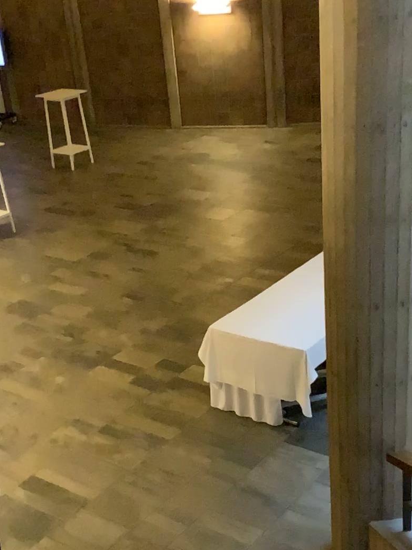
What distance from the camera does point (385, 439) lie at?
4300 millimetres

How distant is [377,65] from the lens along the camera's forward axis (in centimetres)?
363

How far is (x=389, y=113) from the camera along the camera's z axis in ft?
12.1

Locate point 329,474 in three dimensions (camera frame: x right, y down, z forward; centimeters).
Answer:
(67, 108, 452)

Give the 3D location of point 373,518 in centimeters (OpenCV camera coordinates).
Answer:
(90, 130, 442)

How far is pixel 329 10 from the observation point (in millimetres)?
3551

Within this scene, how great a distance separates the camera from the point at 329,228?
394cm

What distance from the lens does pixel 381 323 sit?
4.06m

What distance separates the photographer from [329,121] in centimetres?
374

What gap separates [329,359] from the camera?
14.0ft

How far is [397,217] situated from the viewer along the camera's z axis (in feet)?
12.5
